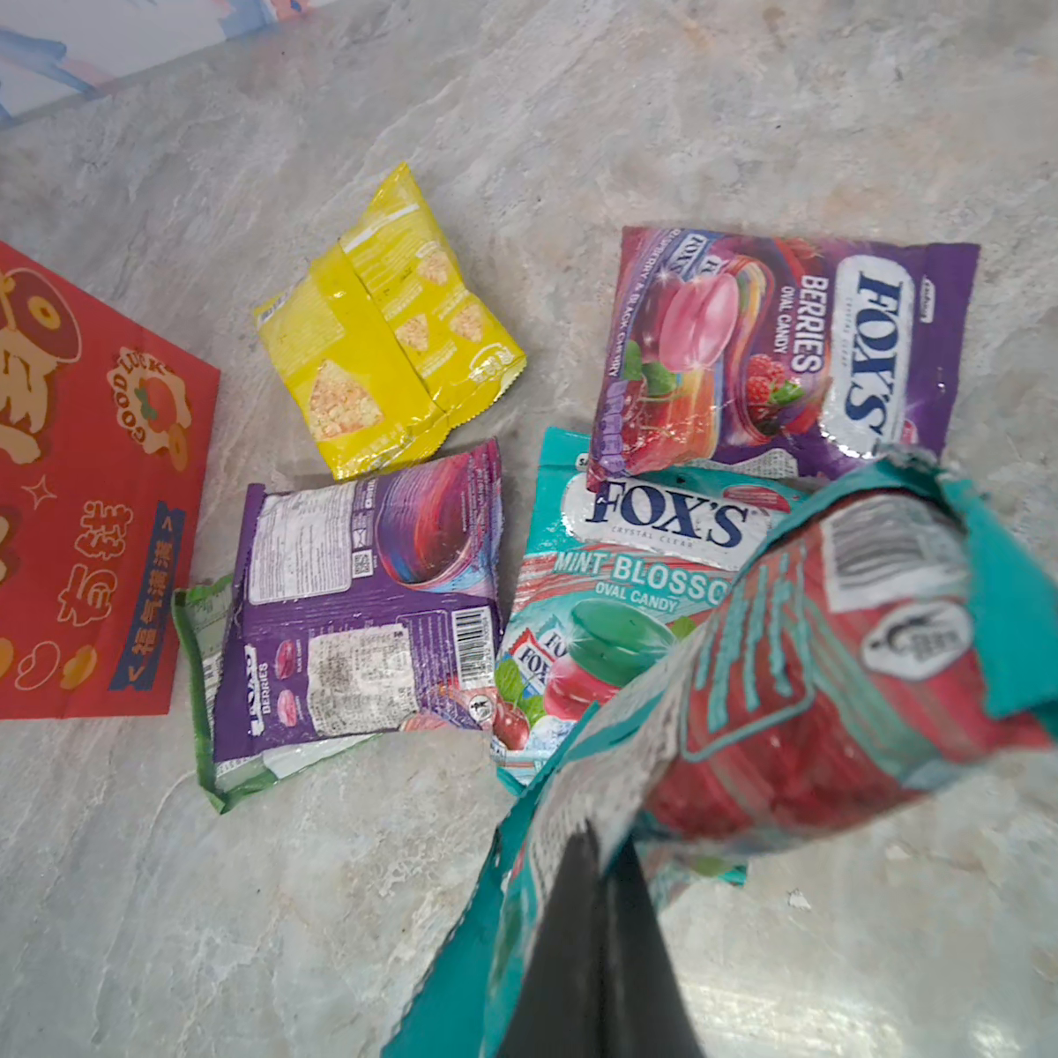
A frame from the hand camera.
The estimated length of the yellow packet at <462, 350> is 12.7 centimeters.
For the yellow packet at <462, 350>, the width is 4.8 centimeters.
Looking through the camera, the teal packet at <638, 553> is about 26.0 centimeters away.
